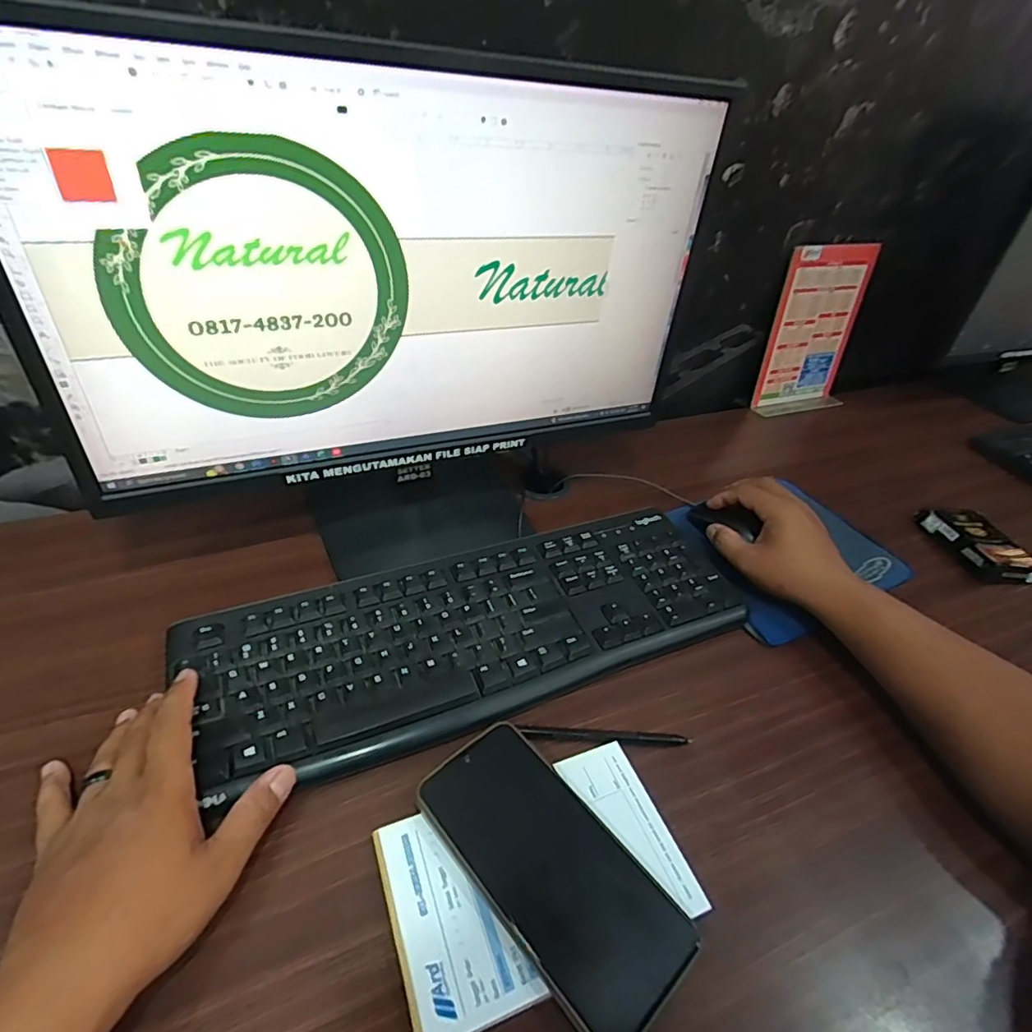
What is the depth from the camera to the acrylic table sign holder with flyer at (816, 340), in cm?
78.0
